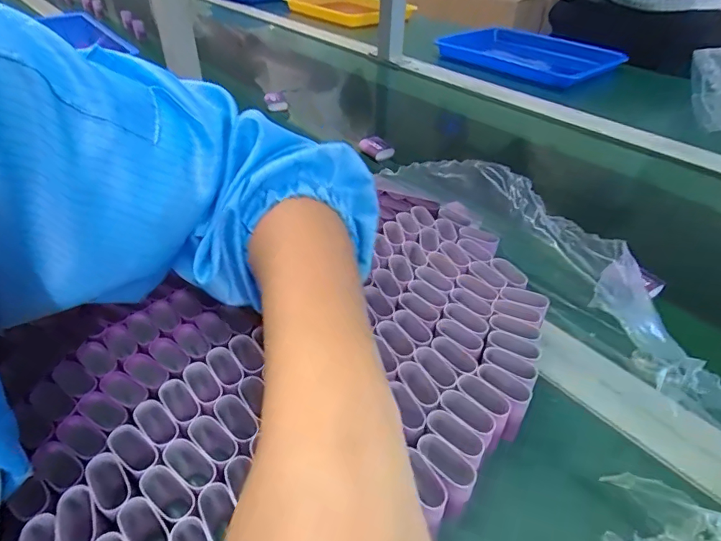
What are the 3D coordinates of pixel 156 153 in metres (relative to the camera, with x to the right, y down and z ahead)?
(-0.103, -0.060, 0.233)

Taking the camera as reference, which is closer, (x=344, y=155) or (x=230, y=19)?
(x=344, y=155)

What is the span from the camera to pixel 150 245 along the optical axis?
9.84 inches

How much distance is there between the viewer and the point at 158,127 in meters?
0.24

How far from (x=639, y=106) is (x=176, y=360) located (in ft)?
3.04

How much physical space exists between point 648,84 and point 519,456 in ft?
2.87

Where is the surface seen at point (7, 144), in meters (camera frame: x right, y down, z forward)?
(-0.147, -0.053, 0.192)

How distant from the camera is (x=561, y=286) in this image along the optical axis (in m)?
0.39

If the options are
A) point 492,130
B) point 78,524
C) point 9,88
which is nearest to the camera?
point 9,88

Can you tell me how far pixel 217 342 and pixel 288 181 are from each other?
0.12 metres

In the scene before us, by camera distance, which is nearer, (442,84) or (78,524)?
(78,524)

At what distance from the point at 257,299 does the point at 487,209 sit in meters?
0.21

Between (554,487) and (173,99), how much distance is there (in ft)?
1.02

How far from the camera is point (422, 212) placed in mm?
423

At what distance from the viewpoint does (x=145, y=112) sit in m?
0.23

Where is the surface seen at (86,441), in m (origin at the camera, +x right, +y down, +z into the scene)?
(-0.157, 0.098, 0.262)

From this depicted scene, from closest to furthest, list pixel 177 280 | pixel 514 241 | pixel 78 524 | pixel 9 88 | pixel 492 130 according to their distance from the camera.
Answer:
pixel 9 88 < pixel 78 524 < pixel 177 280 < pixel 514 241 < pixel 492 130

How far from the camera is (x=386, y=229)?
403 millimetres

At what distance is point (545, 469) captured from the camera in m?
0.28

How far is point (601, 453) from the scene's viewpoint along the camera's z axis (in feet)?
0.95

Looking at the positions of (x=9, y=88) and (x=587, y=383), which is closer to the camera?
(x=9, y=88)

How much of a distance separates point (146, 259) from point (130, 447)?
0.11m

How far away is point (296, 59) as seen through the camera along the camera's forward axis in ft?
6.04
